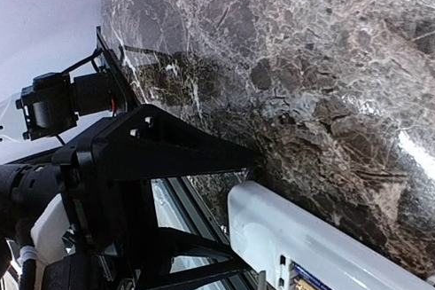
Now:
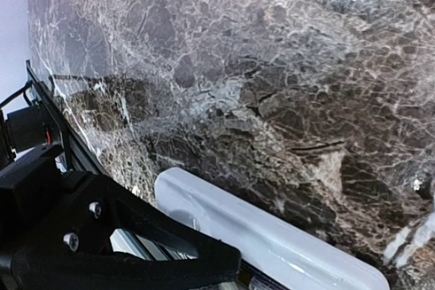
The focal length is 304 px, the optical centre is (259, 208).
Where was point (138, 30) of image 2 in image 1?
[218, 23]
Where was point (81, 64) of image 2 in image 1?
[155, 42]
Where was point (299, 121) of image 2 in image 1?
[367, 147]
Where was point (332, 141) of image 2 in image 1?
[396, 173]
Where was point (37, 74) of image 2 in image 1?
[107, 42]
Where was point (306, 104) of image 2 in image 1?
[377, 132]
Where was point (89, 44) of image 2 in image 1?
[164, 25]
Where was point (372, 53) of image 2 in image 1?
out of view
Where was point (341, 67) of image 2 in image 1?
[416, 106]
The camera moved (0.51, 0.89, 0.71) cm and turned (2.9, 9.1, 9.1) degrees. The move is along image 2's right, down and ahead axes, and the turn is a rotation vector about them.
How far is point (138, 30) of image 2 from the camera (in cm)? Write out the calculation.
Same point in image 1: (218, 23)
Lens distortion: too large to triangulate
Depth ≈ 14.4 cm
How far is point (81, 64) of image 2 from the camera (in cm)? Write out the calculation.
Same point in image 1: (155, 42)
Lens distortion: too large to triangulate
Depth ≈ 21.9 cm
